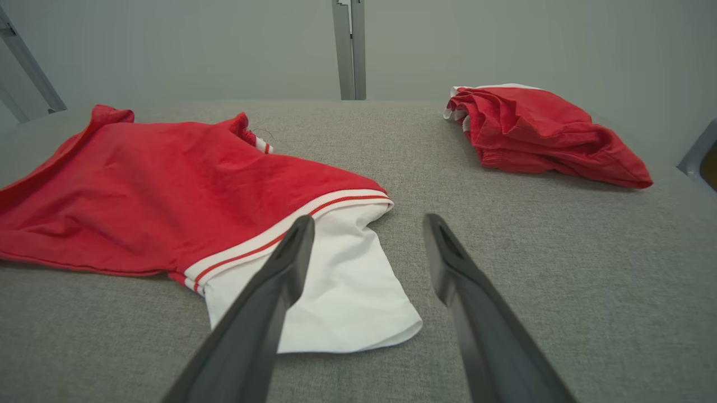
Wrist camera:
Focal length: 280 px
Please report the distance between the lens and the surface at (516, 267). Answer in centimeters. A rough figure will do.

18 cm

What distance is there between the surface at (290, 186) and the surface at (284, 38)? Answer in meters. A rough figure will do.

0.61 m

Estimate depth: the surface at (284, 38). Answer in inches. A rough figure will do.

26 in

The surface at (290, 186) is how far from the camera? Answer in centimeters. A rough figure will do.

21 cm

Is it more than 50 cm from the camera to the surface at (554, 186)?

no

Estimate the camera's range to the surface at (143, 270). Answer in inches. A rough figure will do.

8 in

